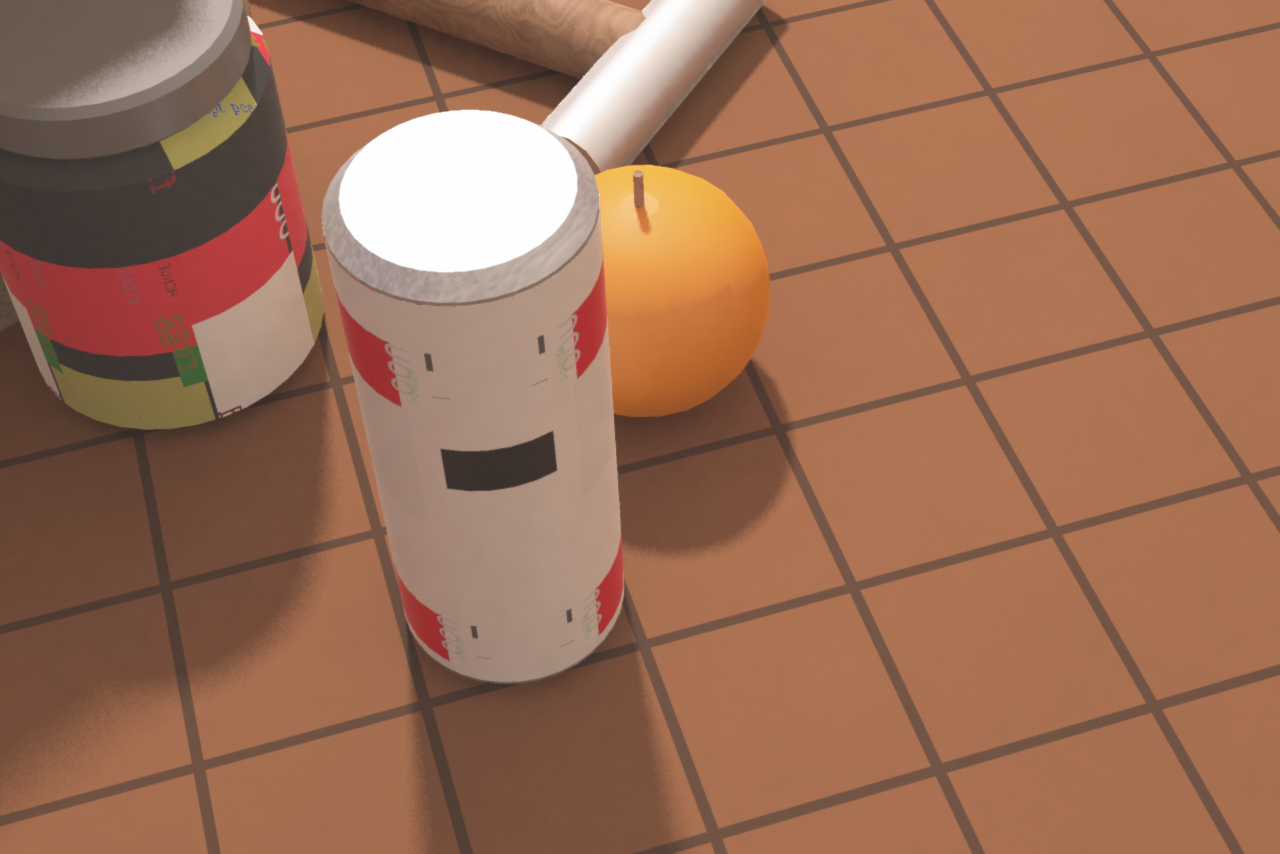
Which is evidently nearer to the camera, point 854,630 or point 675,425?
point 854,630

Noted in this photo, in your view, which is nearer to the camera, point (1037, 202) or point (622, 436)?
point (622, 436)

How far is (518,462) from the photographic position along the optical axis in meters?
0.389

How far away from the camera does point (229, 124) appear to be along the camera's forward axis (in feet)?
1.470

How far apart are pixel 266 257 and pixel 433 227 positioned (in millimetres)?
132

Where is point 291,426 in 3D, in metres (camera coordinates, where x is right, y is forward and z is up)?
(-0.091, 0.507, 0.000)

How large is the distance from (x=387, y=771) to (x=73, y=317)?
13.6 cm

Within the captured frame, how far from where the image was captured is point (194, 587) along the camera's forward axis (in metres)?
0.473

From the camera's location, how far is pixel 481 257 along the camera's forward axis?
0.354 metres

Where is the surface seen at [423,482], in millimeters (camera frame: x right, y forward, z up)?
(-44, 396, -11)

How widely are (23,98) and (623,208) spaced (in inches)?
5.52

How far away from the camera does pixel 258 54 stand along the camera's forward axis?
0.463 metres

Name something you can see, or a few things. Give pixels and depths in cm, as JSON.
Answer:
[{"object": "can", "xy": [484, 386], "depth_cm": 37.0}]

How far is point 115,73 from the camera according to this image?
432 mm

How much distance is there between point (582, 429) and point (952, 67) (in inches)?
9.91

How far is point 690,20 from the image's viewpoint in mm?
573

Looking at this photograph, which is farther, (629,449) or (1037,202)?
(1037,202)

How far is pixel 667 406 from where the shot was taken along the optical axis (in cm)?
48.1
